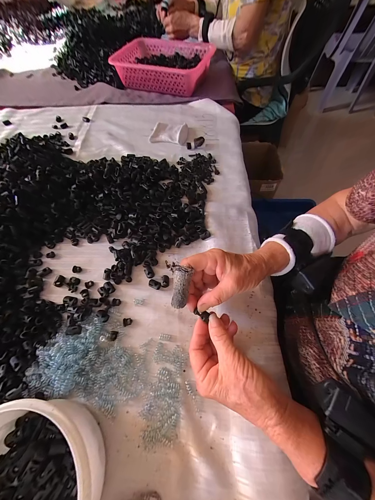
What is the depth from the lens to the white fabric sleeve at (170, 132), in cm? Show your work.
Edges: (149, 135), (187, 138)
Physical span parallel to the image plane ~ 9.9 cm
Span in pixels = sqrt((187 - 149)**2 + (138 - 135)**2) = 38 px
Focal length ~ 190 px
Distance = focal length * physical span / span in pixels = 190 * 9.9 / 38 = 49.5 cm
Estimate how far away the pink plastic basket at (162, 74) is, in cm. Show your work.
Edges: (108, 59), (207, 71)
Physical span parallel to the image plane ~ 30.1 cm
Span in pixels = sqrt((207 - 108)**2 + (71 - 59)**2) = 100 px
Distance = focal length * physical span / span in pixels = 190 * 30.1 / 100 = 57.2 cm
